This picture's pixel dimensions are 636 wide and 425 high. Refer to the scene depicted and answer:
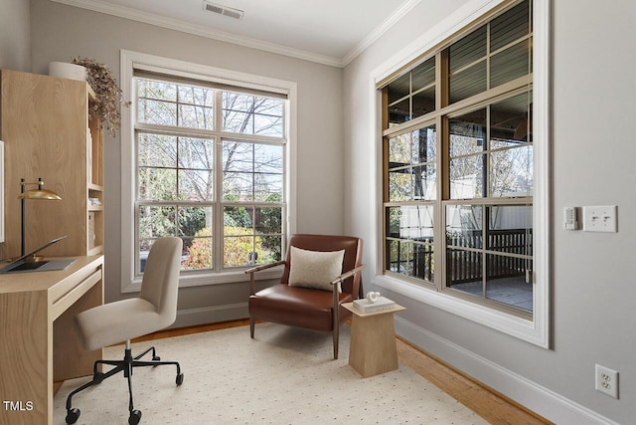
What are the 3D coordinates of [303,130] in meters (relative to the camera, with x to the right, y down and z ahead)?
(-0.17, -0.94, 3.64)

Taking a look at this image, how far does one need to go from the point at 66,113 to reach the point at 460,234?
2.92 meters

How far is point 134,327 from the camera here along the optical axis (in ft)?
6.06

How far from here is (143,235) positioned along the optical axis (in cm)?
307

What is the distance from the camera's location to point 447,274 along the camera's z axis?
8.16 feet

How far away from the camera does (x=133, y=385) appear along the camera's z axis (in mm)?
2049

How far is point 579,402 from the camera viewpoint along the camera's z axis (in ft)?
5.18

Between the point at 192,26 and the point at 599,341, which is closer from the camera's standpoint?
the point at 599,341

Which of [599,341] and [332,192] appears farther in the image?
[332,192]

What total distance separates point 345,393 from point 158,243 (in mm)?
1621

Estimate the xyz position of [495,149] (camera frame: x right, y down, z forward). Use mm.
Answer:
(1195, -422, 2121)

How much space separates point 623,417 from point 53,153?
347 cm

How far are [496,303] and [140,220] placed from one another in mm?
3106

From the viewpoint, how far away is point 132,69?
9.58 feet

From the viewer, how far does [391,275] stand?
312 cm

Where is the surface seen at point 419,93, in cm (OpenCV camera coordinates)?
(91, -106, 281)

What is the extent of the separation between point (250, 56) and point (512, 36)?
246cm

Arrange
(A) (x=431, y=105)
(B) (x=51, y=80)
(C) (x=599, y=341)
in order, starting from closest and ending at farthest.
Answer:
1. (C) (x=599, y=341)
2. (B) (x=51, y=80)
3. (A) (x=431, y=105)

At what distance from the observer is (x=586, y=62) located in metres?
1.56

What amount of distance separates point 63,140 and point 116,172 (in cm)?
77

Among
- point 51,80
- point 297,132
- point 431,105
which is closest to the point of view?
point 51,80

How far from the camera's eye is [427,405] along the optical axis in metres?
1.86

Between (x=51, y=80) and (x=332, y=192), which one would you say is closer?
(x=51, y=80)
